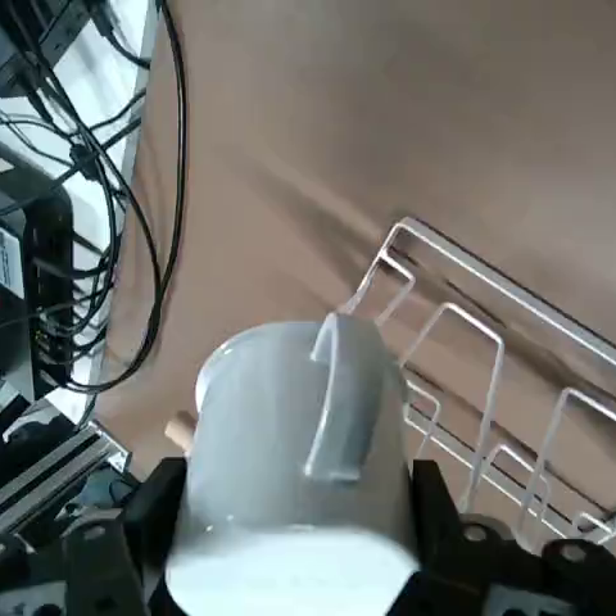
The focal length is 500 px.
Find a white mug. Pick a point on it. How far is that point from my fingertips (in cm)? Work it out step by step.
Where the fingertips would meet: pixel (301, 476), depth ≈ 15.6 cm
White mug: pixel (295, 525), depth ≈ 10.9 cm
Ahead = object depth - fingertip depth = 10.9 - 15.6 = -4.7 cm
Right of the fingertips ≈ 0.1 cm
Down from the fingertips ≈ -0.4 cm
Total distance = √(ahead² + right² + down²) = √((-4.7)² + 0.1² + (-0.4)²) = 4.7 cm
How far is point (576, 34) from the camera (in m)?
0.229
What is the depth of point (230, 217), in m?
0.373
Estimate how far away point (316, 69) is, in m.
0.295
